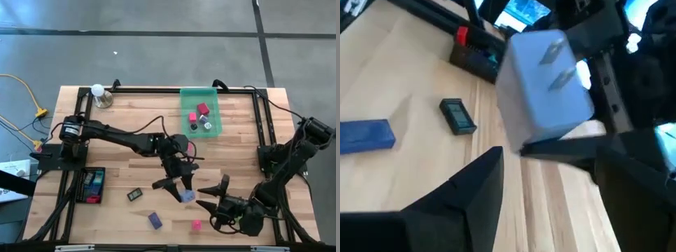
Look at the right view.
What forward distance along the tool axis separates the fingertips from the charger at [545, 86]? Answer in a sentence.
Measured along the approach axis, the fingertips are short of the charger at [545, 86] by 18 mm.
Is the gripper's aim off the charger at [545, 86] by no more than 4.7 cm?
Yep
